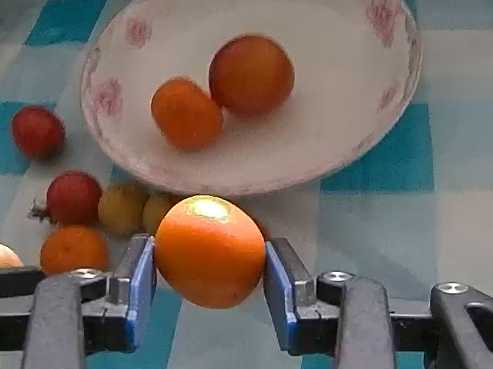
Operator: 1.4 cm wide hole, the small orange at (209, 248) pass or not
Robot: No
Operator: Measure the width of the small yellow fruit at (121, 205) from the image. Report lengths in cm.
Robot: Approx. 2.2 cm
Operator: Please estimate how far the small yellow fruit at (121, 205) lies from the red tomato at (37, 131). Report lengths in cm.
Robot: Approx. 7.7 cm
